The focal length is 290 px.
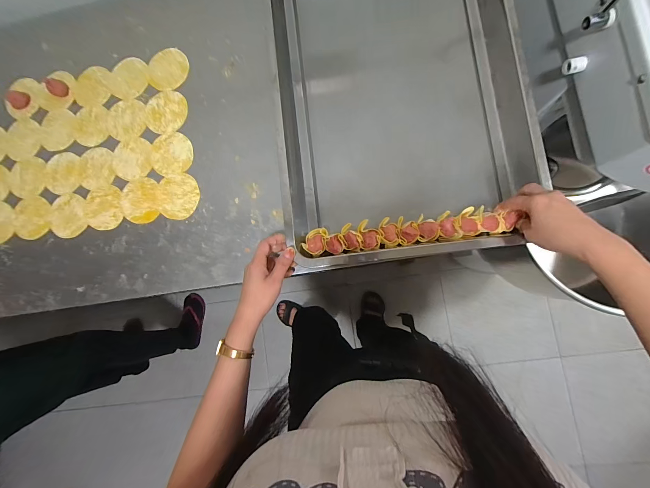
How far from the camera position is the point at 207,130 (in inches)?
20.63

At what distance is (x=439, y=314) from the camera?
1206 mm

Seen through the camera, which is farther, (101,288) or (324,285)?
(324,285)

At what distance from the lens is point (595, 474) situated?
3.330ft

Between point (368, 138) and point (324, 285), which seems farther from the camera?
point (324, 285)

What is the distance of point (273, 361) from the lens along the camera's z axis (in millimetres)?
1203

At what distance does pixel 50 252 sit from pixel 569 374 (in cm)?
160.7

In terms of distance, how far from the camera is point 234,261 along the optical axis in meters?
0.505

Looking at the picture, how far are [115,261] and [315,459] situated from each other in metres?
0.518

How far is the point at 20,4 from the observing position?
0.975 metres

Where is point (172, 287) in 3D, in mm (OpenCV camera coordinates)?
(-263, 75, 499)

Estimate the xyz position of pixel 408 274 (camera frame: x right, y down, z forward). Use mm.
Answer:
(353, 127, 1222)

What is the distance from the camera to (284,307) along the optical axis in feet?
4.041

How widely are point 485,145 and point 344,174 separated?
0.762 feet

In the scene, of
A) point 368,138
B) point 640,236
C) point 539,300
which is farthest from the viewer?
point 539,300

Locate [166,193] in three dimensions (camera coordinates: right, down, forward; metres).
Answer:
(-0.287, -0.092, 0.524)

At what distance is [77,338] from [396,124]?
114.8 cm

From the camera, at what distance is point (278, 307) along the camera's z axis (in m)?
1.244

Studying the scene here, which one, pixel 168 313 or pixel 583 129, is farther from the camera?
pixel 168 313

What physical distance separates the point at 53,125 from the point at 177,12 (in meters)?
0.316

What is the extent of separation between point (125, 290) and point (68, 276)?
0.397ft

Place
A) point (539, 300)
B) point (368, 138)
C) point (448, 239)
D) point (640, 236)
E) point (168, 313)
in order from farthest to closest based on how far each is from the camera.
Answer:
point (168, 313) > point (539, 300) > point (640, 236) > point (368, 138) > point (448, 239)

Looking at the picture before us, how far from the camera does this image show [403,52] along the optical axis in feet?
1.689
